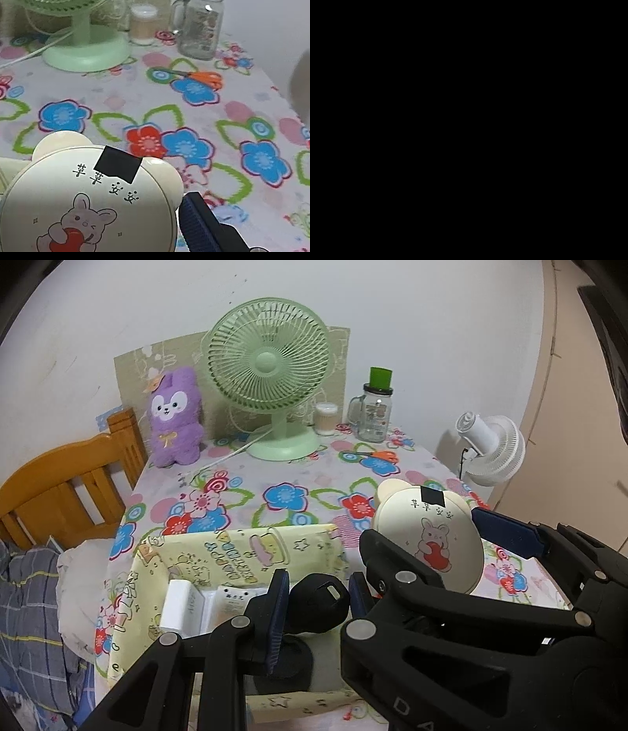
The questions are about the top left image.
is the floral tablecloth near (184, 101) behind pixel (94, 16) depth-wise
No.

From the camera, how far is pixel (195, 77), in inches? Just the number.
20.0

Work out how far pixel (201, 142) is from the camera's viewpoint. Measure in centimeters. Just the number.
38.7

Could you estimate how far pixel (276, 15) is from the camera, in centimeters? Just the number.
68.6

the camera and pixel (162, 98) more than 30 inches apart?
No.

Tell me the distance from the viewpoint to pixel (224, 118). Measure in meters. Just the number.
0.432

